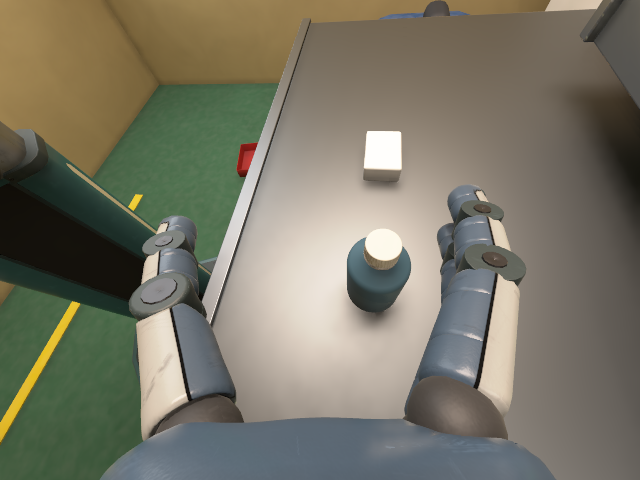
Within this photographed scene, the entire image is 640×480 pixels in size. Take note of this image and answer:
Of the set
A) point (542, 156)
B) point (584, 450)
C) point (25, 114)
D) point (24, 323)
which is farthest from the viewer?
point (25, 114)

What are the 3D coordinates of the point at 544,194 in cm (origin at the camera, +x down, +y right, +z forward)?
(-7.0, 34.6, 39.4)

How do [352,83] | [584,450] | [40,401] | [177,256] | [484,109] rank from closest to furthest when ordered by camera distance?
[177,256] → [584,450] → [484,109] → [352,83] → [40,401]

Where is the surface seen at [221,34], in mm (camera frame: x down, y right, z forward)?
(-1394, -668, 1734)

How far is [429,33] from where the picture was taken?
64.6 centimetres

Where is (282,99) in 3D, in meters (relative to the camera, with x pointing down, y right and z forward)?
(-0.310, -0.083, 0.563)

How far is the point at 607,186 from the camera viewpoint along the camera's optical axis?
390 mm

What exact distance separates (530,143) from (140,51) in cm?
257.0

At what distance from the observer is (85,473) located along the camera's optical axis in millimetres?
920

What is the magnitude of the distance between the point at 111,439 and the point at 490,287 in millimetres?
1429

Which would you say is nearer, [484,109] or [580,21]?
[484,109]

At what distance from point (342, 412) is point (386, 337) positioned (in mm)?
98

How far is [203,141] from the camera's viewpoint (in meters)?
1.731

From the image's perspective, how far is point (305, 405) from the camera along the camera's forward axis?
0.293 meters

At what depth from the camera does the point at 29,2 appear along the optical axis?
1.296 m

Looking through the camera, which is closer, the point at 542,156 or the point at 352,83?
the point at 542,156

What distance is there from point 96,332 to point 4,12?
5.170 ft

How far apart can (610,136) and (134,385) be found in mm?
1592

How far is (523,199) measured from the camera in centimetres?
39.3

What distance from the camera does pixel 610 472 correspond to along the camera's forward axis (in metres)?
0.244

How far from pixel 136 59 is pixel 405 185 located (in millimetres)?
2461

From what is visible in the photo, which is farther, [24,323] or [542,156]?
[24,323]

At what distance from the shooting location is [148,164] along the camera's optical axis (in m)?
1.673
